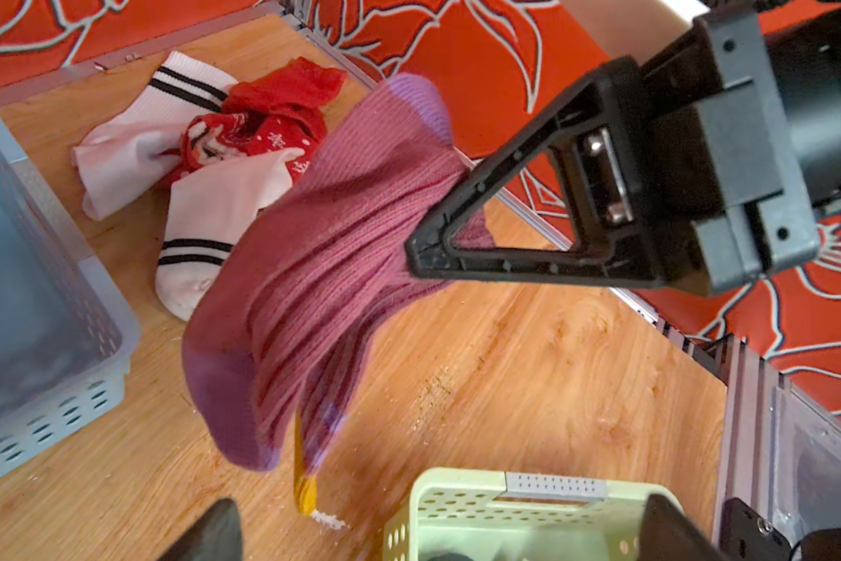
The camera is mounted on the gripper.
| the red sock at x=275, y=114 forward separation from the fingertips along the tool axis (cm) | 41.0 |
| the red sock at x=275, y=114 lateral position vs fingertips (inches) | 6.2 left |
